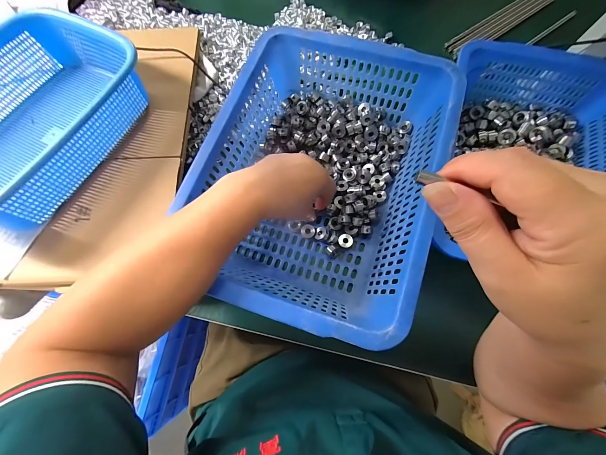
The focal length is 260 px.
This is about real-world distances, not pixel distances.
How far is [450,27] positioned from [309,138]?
2.007 ft

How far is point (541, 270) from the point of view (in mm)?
118

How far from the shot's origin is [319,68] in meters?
0.375

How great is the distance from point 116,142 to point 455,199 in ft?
1.347

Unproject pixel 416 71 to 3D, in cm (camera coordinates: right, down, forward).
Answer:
(14.7, -20.2, 33.7)

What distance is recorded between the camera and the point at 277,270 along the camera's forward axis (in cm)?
36.6

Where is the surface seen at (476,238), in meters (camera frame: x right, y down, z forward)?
(0.087, 0.006, 0.130)

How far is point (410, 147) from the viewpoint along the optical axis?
0.375m

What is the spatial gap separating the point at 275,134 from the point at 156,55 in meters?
0.217

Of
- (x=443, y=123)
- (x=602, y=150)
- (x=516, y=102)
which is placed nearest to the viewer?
(x=443, y=123)

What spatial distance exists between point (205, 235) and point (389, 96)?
32.6 centimetres

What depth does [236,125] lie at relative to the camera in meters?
0.336

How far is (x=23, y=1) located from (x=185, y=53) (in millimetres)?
254

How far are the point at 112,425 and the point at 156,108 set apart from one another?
0.383m

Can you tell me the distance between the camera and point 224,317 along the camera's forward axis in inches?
13.93

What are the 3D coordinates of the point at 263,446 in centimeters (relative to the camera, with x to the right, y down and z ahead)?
(-3.1, 16.8, 20.0)

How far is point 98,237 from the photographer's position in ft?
1.047

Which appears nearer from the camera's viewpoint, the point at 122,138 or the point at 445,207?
the point at 445,207

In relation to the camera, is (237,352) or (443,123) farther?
(237,352)

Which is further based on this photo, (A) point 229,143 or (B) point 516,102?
(B) point 516,102

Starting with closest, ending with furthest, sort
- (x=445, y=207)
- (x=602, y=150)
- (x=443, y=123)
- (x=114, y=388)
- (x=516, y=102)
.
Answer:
(x=445, y=207)
(x=114, y=388)
(x=443, y=123)
(x=602, y=150)
(x=516, y=102)

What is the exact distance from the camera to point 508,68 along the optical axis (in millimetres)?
373

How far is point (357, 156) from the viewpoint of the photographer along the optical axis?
398 millimetres
